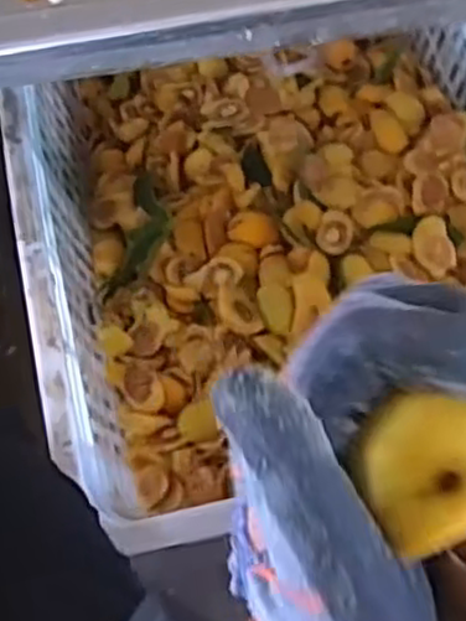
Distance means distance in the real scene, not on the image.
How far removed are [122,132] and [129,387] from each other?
0.256 metres

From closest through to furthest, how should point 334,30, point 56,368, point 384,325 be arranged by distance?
point 384,325 < point 334,30 < point 56,368

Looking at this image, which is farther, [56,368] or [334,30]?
[56,368]

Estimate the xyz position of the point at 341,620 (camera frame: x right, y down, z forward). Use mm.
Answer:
(25, 72, 210)

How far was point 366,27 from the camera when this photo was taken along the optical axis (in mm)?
447

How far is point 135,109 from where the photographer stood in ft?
2.511

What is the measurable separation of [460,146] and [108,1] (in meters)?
0.358

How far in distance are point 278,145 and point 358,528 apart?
0.523m

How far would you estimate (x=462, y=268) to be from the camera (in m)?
0.645

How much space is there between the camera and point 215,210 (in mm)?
694

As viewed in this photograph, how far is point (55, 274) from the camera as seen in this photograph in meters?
0.537

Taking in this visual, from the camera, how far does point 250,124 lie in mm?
733

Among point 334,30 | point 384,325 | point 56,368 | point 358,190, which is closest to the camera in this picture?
point 384,325

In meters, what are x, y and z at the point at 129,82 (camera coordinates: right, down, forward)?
(-0.099, -0.218, 0.780)

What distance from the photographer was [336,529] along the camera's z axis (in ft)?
0.681

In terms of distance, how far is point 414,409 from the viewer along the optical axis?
0.230m

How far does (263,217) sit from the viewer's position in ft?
2.255

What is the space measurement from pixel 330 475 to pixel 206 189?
52.3 cm

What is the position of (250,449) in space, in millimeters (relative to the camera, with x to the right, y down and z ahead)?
(4, 31, 201)

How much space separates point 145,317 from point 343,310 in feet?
1.469

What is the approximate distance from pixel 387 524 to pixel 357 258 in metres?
0.433

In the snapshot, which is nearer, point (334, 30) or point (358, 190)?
point (334, 30)
